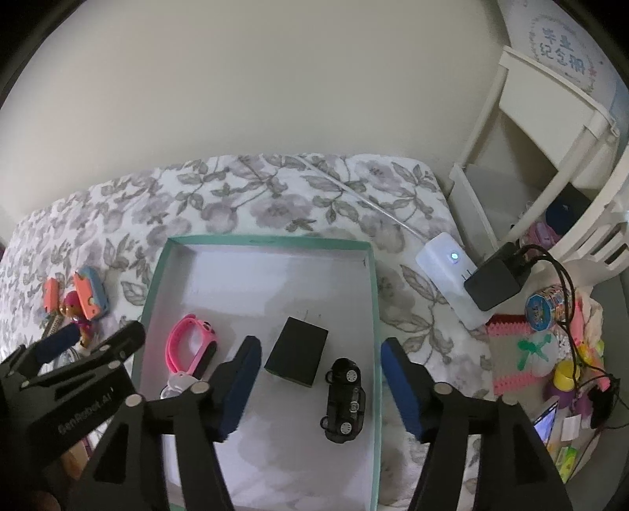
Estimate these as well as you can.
* **the black box at (295, 355) grasp width (cm):** 4
* **dist the black box at (295, 355) to the black toy car at (344, 419) (cm):** 7
* **farther from viewpoint the black box at (295, 355) vs the black toy car:** black box
